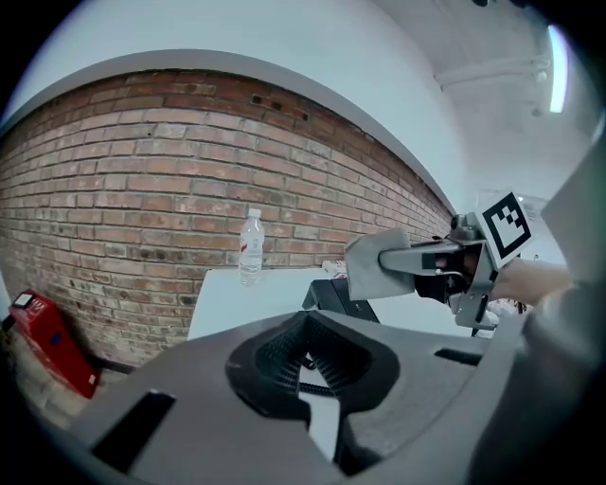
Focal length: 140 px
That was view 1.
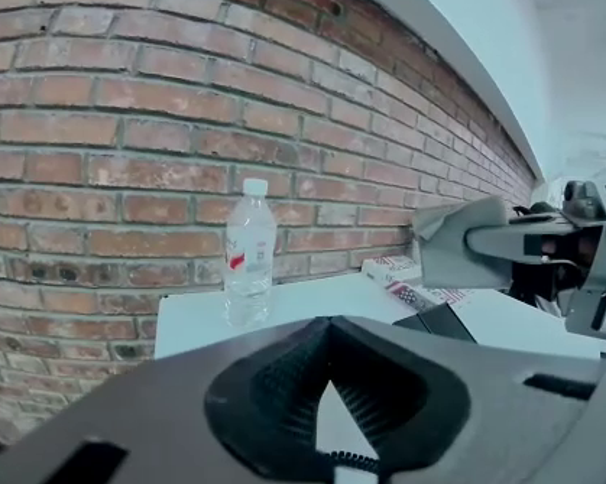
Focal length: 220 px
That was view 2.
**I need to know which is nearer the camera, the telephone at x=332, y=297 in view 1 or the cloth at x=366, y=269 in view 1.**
The cloth.

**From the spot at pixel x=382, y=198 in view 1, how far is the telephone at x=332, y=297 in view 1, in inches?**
28.7 inches.

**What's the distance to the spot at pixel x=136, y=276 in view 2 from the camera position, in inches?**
13.7 inches.

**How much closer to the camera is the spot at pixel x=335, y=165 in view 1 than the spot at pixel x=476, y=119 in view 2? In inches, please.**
4.3 inches.

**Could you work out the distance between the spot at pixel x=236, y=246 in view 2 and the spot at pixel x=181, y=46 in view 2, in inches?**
13.2 inches.

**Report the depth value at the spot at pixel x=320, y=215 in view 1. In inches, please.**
23.6 inches.

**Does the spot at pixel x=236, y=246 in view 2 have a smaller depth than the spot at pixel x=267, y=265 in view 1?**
Yes.

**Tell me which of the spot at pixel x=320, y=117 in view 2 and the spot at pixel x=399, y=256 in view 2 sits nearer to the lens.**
The spot at pixel x=320, y=117 in view 2.

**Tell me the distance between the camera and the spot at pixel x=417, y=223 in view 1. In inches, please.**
40.9 inches.

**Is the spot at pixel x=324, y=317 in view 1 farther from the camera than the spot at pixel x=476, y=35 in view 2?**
No.

